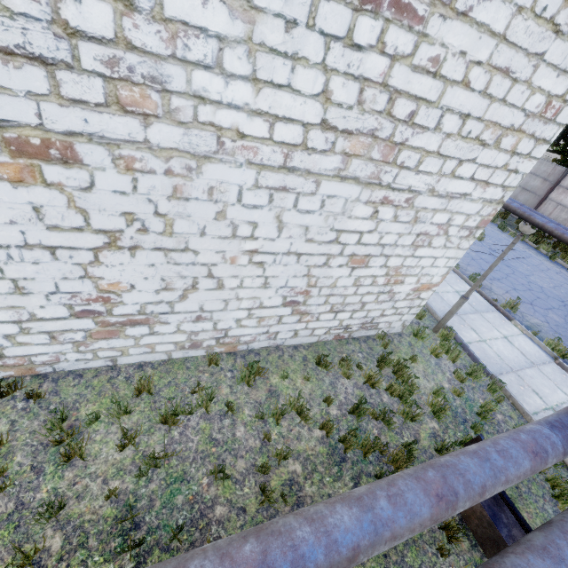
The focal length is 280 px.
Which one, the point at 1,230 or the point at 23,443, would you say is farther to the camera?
the point at 23,443

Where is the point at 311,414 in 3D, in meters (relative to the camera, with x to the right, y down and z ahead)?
(0.50, 2.33, 5.09)

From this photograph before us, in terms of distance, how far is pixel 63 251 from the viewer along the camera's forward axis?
10.8 ft

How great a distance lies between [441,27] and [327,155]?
1645 millimetres

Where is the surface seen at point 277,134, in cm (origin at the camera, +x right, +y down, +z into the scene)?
(-7, -167, 316)

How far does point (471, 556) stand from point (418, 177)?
5.52 metres

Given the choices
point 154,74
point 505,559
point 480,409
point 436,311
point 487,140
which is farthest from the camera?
point 436,311

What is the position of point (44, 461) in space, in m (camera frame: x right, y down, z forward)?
(-3.09, 2.28, 3.66)

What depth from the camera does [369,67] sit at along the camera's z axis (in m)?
3.01

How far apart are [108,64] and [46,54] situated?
42 centimetres

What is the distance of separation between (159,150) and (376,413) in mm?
5330

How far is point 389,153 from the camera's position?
12.4 ft

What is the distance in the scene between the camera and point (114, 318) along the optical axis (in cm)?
416

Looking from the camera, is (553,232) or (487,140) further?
(553,232)

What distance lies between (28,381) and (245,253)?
3842 millimetres

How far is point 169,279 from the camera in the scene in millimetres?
4012

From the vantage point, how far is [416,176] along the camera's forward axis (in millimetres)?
4164

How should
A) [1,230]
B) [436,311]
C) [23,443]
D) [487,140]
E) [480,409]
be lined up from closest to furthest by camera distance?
[1,230] < [23,443] < [487,140] < [480,409] < [436,311]

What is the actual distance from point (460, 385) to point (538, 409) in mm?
1940

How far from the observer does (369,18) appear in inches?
107

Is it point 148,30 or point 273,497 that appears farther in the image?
point 273,497

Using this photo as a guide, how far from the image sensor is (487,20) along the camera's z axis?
10.0 ft

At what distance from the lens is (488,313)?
929 centimetres
